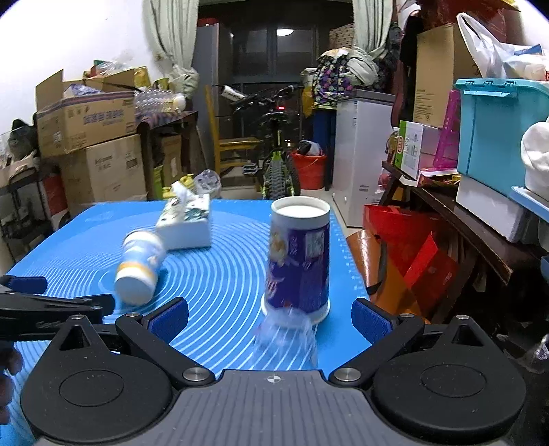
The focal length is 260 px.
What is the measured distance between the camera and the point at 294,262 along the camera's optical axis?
0.225 m

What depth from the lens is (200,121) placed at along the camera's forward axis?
1.809 m

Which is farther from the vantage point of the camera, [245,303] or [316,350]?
[245,303]

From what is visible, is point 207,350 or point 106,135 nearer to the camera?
point 207,350

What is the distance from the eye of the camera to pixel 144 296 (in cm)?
26.3

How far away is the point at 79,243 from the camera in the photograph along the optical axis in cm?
40.5

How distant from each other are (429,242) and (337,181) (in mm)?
1140

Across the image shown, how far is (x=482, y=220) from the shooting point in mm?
469

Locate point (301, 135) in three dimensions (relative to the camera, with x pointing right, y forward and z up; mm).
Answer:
(295, 2628, 1155)

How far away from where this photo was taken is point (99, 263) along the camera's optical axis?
0.350 metres

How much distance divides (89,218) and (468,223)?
915 millimetres

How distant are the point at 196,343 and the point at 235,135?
9.637 ft

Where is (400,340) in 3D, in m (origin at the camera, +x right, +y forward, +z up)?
(0.040, 0.069, -0.031)

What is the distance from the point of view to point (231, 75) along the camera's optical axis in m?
2.330

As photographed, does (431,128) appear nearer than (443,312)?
No

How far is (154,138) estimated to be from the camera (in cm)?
121.6

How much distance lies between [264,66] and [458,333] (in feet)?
10.164

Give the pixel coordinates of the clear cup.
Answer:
[287,338]
